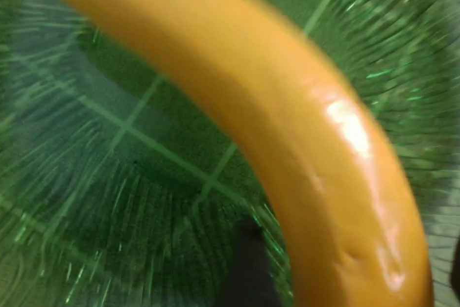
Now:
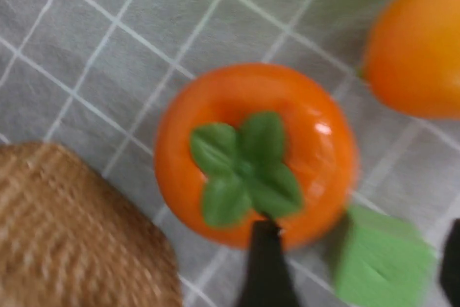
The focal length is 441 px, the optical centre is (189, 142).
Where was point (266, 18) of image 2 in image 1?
out of view
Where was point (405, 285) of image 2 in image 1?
out of view
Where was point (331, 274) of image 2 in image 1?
out of view
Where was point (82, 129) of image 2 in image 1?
out of view
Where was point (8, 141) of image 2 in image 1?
out of view
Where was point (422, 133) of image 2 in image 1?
out of view
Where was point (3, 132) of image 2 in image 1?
out of view
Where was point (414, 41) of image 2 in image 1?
out of view
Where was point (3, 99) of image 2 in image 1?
out of view
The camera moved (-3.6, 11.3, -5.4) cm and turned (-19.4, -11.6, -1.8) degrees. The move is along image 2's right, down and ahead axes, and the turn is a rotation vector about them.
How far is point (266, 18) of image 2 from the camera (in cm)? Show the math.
Same point in image 1: out of view, so can't triangulate
Depth by eye ≈ 23.8 cm
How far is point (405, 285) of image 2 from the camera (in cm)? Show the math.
Same point in image 1: out of view, so can't triangulate
Depth by eye ≈ 18.3 cm
